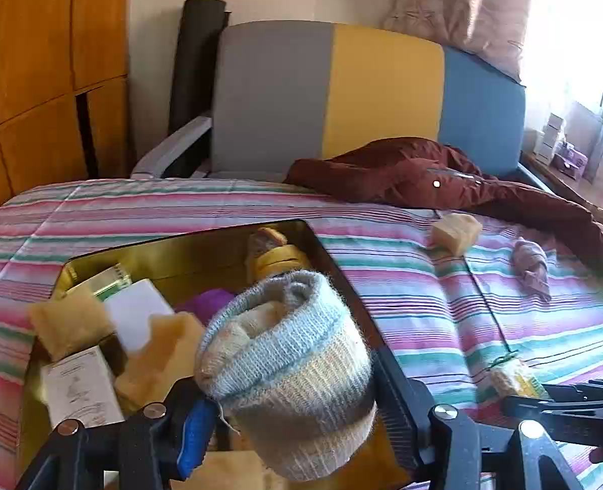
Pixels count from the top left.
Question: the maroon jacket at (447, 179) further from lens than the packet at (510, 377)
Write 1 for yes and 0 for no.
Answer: 1

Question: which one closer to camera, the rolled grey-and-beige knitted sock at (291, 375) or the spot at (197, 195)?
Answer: The rolled grey-and-beige knitted sock at (291, 375) is in front.

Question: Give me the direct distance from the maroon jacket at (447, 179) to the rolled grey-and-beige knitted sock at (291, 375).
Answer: Roughly 49.6 cm in a straight line.

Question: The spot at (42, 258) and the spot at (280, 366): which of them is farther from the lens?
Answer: That would be the spot at (42, 258).

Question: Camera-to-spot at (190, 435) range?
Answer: Estimated at 6.8 cm.

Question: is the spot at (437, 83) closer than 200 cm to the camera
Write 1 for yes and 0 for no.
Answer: 1

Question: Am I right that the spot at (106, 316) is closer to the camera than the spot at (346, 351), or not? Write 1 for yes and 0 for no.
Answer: 0

